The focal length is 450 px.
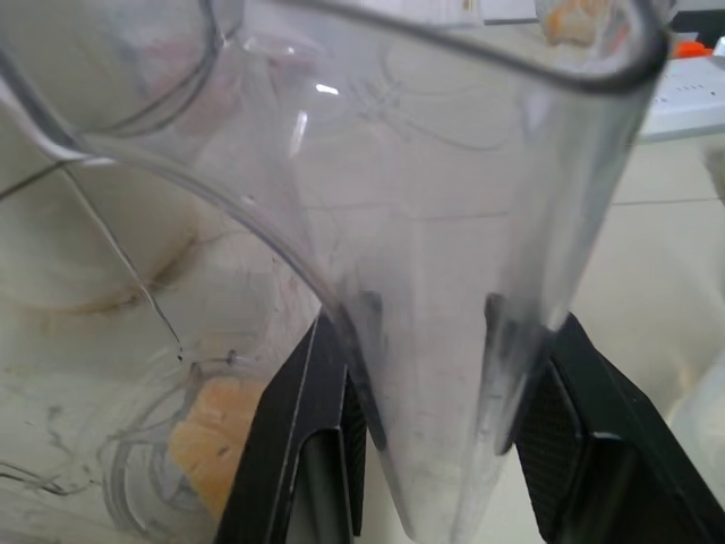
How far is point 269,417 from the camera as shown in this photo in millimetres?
64

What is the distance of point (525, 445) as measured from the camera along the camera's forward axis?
0.075 metres

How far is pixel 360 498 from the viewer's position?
73mm

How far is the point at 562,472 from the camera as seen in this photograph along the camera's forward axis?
6.5 cm

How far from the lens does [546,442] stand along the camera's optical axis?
0.224 ft

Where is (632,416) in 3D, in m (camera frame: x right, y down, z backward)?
(0.039, 0.021, -0.063)

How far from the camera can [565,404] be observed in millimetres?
63

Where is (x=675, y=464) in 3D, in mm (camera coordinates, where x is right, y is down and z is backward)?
(42, 26, -59)

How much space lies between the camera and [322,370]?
70mm

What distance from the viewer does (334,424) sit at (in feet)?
0.203

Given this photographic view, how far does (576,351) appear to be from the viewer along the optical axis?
7.2 centimetres
